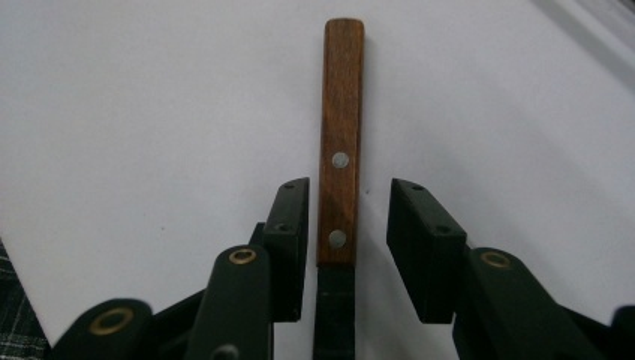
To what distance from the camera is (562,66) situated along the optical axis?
13.0 centimetres

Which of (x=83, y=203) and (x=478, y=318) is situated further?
(x=83, y=203)

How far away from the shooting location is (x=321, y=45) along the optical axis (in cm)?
13.8

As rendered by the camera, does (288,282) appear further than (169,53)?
No

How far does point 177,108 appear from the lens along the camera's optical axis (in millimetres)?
134

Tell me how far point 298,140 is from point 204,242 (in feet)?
0.170

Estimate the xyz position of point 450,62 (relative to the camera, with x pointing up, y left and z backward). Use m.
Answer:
(0.049, -0.055, -0.133)

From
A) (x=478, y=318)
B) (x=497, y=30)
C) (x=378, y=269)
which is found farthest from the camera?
(x=497, y=30)

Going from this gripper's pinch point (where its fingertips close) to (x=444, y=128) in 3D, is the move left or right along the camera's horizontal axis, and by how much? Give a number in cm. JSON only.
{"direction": "right", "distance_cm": 4.0}

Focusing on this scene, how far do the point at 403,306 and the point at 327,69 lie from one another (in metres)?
0.090

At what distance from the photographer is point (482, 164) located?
121 millimetres

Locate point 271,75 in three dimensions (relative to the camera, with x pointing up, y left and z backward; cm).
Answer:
(4.4, 1.9, -13.6)

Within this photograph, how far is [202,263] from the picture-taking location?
11.7 cm

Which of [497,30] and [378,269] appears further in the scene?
[497,30]

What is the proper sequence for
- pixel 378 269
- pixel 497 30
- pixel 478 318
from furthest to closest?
pixel 497 30 → pixel 378 269 → pixel 478 318

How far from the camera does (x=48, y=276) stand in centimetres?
11.8

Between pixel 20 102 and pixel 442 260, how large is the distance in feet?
0.576

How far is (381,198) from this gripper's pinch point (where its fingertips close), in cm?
1.7

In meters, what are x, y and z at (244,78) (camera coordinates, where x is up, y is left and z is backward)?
(0.043, 0.030, -0.136)

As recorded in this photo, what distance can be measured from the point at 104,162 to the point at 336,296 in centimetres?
10.5

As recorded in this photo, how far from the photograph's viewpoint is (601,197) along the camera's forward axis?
116mm

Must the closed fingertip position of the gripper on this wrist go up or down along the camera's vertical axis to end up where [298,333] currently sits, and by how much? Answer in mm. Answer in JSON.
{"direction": "down", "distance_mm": 39}

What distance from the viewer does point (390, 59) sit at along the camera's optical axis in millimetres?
135

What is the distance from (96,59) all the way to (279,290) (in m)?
0.137

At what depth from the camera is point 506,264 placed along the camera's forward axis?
64 millimetres

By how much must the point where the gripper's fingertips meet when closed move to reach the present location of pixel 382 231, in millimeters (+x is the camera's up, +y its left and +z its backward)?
(-10, -15, -4)

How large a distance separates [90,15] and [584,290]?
0.228m
